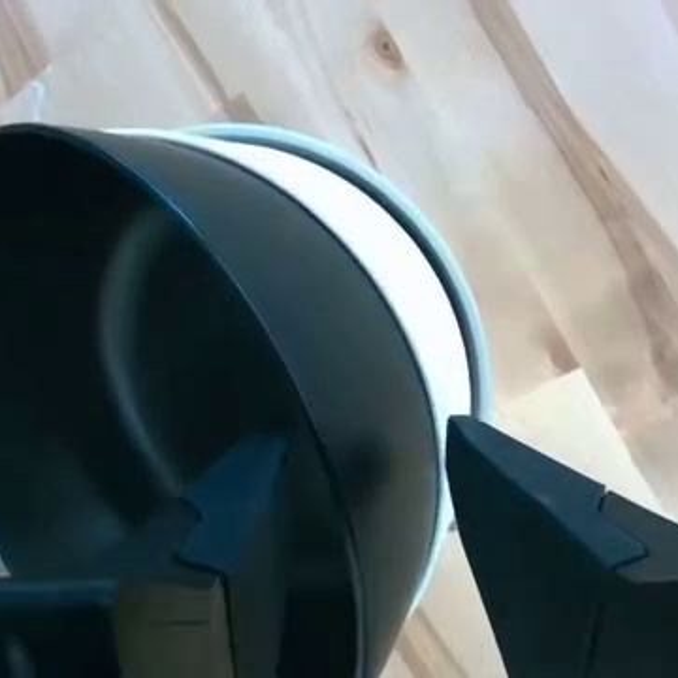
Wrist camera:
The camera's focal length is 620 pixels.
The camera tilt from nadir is 17 deg.
